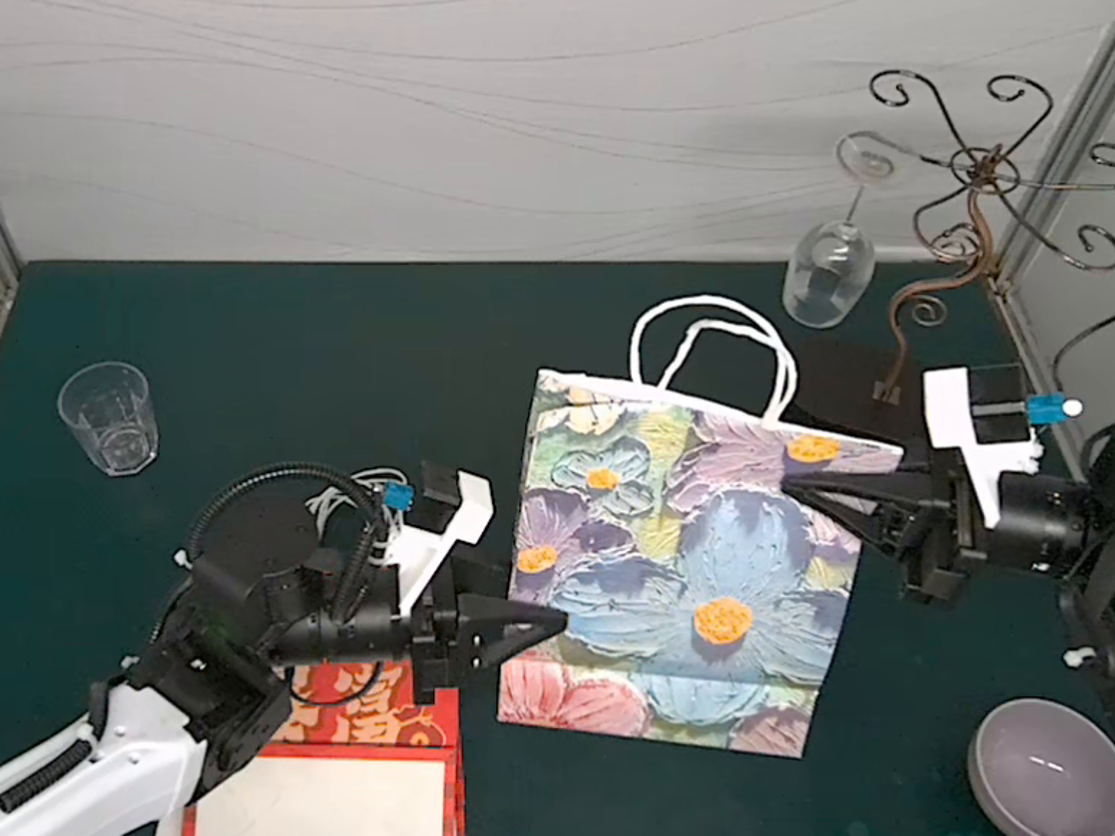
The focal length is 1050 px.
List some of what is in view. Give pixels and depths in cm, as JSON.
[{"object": "pink bowl", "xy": [1045, 776], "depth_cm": 84.6}, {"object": "wine glass", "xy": [830, 266], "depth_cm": 95.4}]
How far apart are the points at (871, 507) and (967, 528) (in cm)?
6.7
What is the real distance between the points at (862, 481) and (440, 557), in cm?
24.6
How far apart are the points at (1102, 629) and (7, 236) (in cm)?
113.2
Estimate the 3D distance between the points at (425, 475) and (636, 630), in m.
0.180
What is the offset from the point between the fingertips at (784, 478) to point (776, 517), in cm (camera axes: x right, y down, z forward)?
-0.1, 2.5, 1.6
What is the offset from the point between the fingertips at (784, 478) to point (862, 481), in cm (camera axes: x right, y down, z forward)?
3.5, -0.1, -2.8
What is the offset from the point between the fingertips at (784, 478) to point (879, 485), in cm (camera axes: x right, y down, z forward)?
4.2, 0.0, -3.5
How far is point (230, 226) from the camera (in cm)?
123.1
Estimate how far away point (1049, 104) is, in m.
0.909
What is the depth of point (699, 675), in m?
0.695
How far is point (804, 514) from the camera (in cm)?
63.2
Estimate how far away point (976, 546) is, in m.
0.556
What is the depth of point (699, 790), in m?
0.857
